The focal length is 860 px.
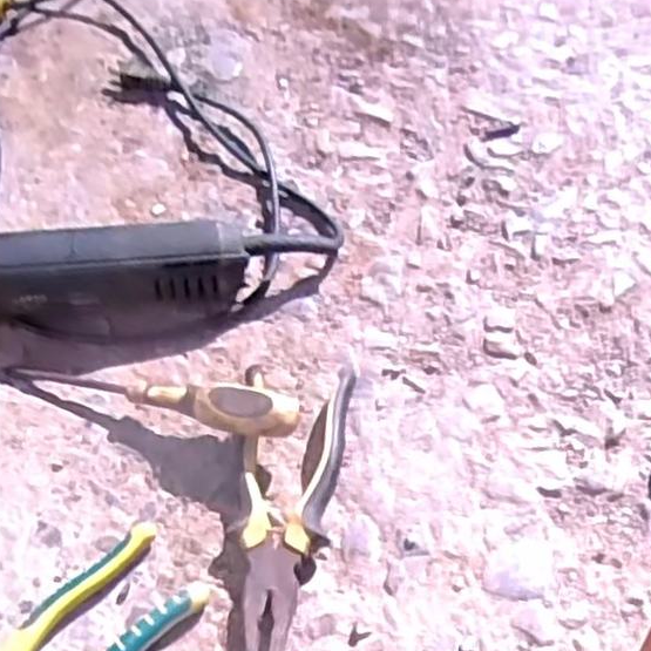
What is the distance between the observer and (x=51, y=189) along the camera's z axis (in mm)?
722

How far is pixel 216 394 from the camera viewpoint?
55.2 cm

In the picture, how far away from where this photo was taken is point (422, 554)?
53.4cm

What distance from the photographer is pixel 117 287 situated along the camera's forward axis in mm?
618

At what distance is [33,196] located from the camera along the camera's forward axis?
0.72m

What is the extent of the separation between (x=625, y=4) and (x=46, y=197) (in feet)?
1.96

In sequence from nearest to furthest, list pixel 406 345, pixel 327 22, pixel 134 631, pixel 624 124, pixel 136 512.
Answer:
pixel 134 631 → pixel 136 512 → pixel 406 345 → pixel 624 124 → pixel 327 22

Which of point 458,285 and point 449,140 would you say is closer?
point 458,285

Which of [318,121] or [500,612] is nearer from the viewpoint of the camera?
[500,612]

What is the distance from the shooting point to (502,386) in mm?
611

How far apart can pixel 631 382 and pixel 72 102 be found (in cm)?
53.5

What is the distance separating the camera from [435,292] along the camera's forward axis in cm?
66.1

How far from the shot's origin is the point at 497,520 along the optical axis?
0.55 meters

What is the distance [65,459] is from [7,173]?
0.28 m

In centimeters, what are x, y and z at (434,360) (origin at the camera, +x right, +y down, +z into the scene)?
(8.0, 2.6, 62.4)

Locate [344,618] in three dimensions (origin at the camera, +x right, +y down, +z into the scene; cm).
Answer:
(1.2, 17.8, 51.6)

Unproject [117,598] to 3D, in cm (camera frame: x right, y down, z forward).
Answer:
(-12.5, 16.4, 51.5)

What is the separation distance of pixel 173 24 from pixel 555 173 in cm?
40.0

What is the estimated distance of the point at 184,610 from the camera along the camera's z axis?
50.4 centimetres

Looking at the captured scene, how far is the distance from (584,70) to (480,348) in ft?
1.09

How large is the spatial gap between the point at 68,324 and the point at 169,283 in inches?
3.12

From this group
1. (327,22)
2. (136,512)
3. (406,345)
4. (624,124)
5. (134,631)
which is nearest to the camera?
(134,631)

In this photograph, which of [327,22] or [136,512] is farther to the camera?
[327,22]
